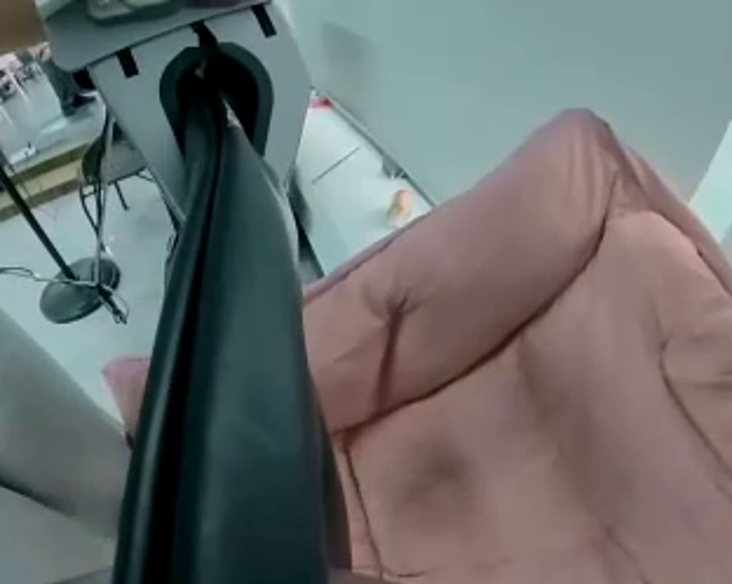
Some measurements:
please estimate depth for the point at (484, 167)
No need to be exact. Approx. 72 centimeters.
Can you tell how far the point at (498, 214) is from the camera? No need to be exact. Approx. 41 centimeters.
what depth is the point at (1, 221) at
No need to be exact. Approx. 161 centimeters.
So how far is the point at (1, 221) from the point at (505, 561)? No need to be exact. Approx. 298 centimeters.
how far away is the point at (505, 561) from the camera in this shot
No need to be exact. Approx. 35 centimeters.
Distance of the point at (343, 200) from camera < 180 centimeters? Yes.
